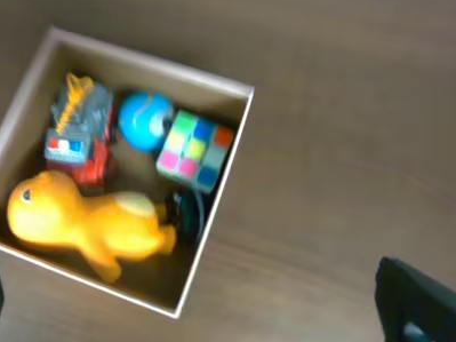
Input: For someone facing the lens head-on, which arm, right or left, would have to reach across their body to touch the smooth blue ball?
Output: left
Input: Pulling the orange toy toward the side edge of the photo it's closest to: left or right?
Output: left
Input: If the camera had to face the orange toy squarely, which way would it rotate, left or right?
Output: left
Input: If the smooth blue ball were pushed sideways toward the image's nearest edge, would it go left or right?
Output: left
